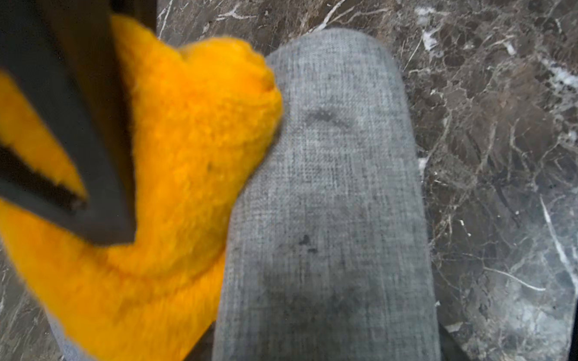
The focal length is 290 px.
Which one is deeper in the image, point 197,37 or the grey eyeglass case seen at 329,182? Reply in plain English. Seen from the camera, of the grey eyeglass case seen at 329,182 and point 197,37 the further one is point 197,37.
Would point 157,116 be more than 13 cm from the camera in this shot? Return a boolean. false
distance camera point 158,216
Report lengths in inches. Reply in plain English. The camera sees point 158,216 at a depth of 3.2 in.
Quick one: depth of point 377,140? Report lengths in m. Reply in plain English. Point 377,140 lies at roughly 0.087 m from the camera.
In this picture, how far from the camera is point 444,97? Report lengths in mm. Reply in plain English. The distance from the camera to point 444,97 is 188 mm.
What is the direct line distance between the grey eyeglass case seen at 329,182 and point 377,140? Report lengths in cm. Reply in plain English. Point 377,140 lies at a distance from the grey eyeglass case seen at 329,182 of about 2.0 cm.
